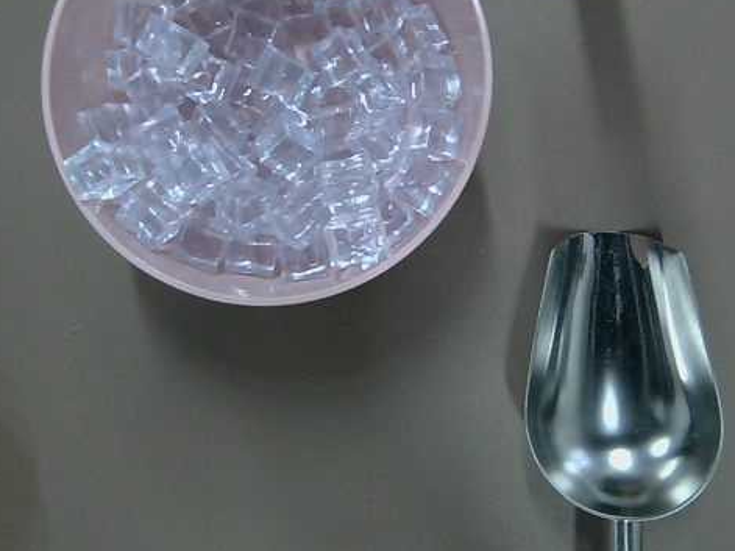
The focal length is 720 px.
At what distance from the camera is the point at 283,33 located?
0.371 m

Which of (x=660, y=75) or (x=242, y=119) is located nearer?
(x=242, y=119)

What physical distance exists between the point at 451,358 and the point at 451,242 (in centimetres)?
6.5

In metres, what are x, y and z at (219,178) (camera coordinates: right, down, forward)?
(-0.071, -0.047, 0.353)

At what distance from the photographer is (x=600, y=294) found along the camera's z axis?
1.224 ft

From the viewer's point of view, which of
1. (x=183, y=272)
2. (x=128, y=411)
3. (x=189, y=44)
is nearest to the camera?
(x=183, y=272)

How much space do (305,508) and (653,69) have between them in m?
0.313

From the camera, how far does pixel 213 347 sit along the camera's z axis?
0.417 metres

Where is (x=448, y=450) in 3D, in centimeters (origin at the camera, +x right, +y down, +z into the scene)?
(4.5, 9.7, 40.2)

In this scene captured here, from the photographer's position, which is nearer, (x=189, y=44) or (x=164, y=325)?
(x=189, y=44)

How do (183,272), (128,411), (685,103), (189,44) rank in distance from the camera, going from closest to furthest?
(183,272) → (189,44) → (685,103) → (128,411)

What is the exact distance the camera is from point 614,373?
364 millimetres

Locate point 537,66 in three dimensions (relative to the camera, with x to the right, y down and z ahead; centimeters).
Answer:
(9.6, -11.8, 39.7)

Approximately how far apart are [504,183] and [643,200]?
77 millimetres

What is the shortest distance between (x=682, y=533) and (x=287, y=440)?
223 mm

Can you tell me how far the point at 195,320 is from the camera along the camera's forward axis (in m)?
0.418

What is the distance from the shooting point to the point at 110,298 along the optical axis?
424 mm

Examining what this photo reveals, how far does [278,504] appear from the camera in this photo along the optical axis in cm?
41.2

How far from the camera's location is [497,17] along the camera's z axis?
15.75 inches

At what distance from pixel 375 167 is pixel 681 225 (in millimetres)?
175

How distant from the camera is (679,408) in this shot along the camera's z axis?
0.359m

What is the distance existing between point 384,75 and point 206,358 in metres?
0.186

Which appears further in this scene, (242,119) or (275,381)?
(275,381)
